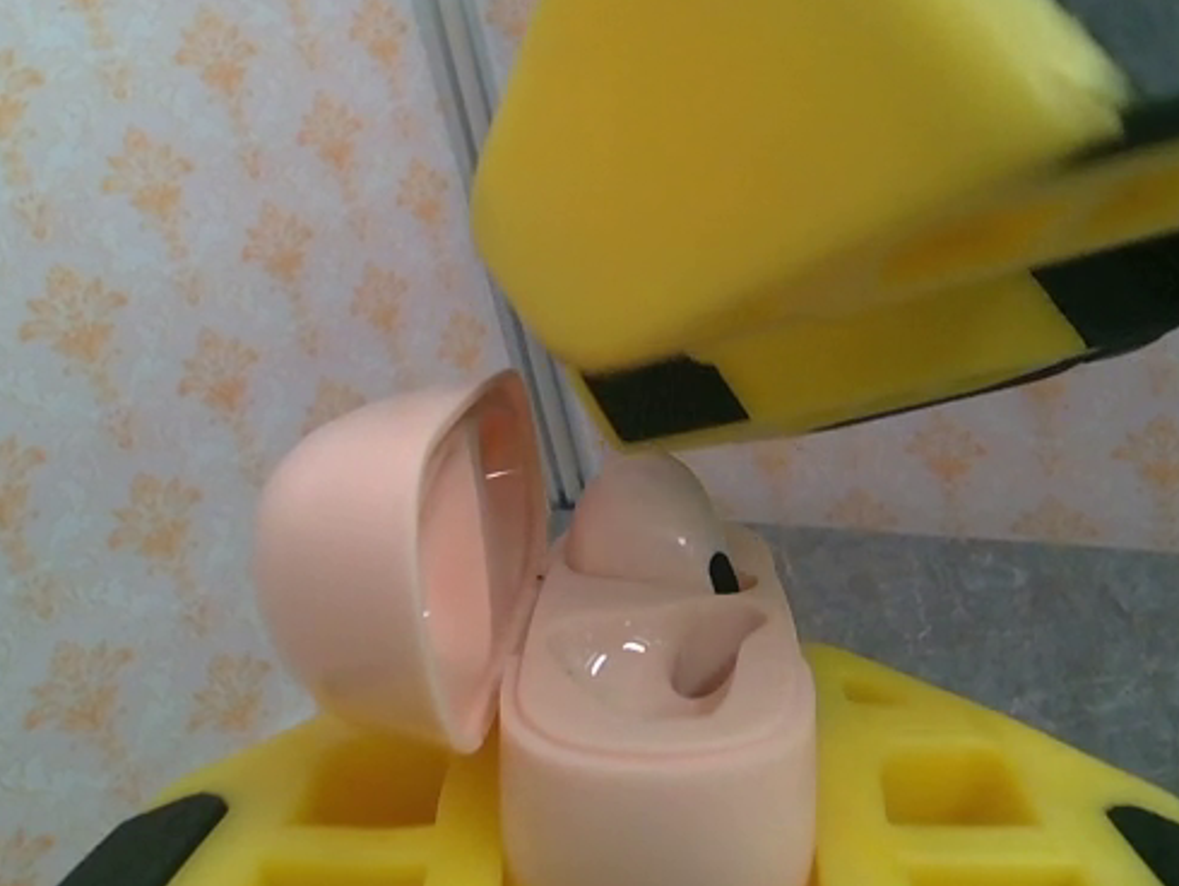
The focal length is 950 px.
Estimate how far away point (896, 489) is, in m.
0.726
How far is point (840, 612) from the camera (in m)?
0.592
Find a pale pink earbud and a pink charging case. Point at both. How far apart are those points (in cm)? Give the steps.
Pale pink earbud: at (643, 526), depth ≈ 7.8 cm
Pink charging case: at (424, 607), depth ≈ 5.7 cm
Offset across the image ≈ 1.3 cm
Depth offset = 7.8 - 5.7 = 2.1 cm
Total distance = √(offset across the image² + depth offset²) = √(1.3² + 2.1²) = 2.5 cm
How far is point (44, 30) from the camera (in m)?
0.502
